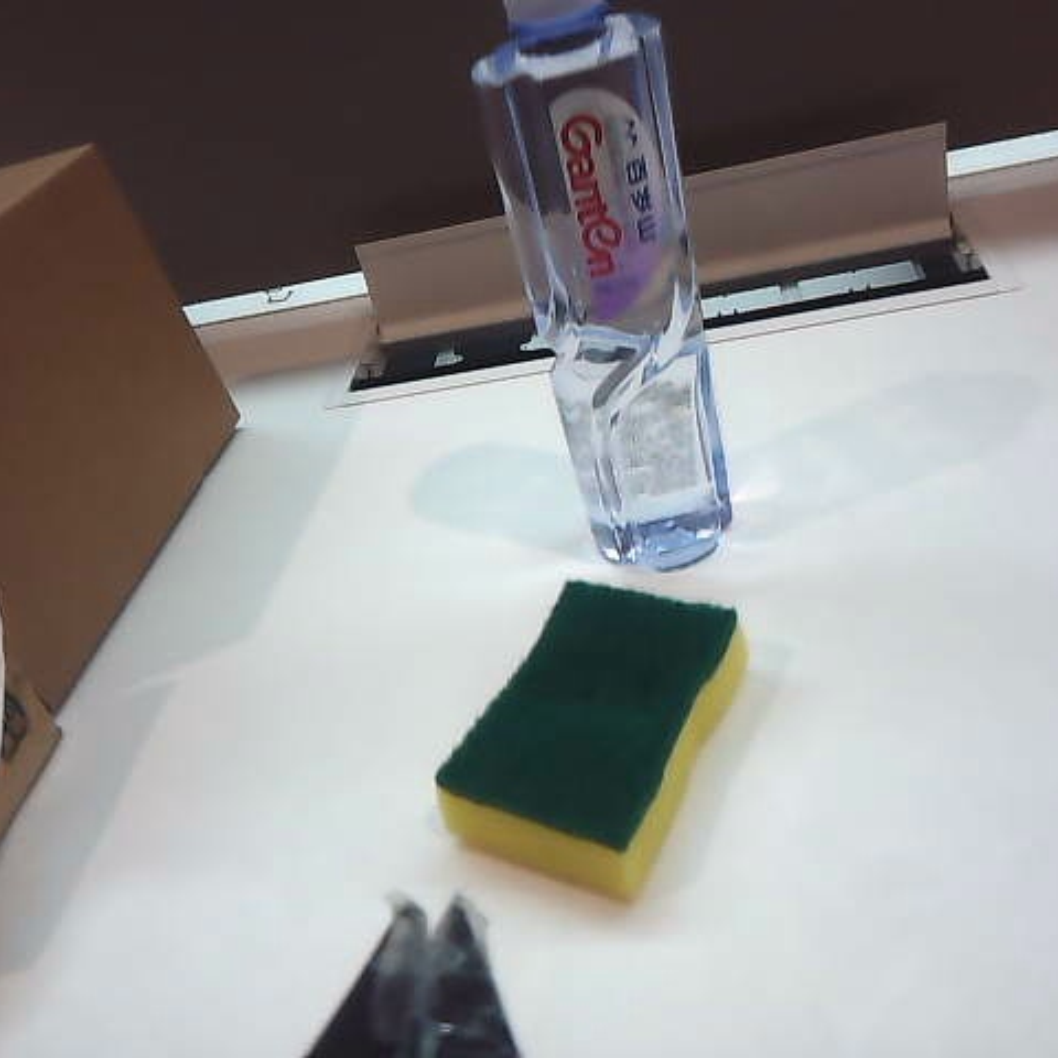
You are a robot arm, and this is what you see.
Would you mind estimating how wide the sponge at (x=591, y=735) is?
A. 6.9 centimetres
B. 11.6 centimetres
A. 6.9 centimetres

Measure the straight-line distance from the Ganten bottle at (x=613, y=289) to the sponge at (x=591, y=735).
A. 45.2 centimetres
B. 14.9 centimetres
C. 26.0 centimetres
B. 14.9 centimetres

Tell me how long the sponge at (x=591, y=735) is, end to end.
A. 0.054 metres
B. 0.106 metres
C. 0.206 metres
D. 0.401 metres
B. 0.106 metres

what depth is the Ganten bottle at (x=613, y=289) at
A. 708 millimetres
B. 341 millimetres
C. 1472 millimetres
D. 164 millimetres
B. 341 millimetres

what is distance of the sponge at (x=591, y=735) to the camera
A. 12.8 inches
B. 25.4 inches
A. 12.8 inches

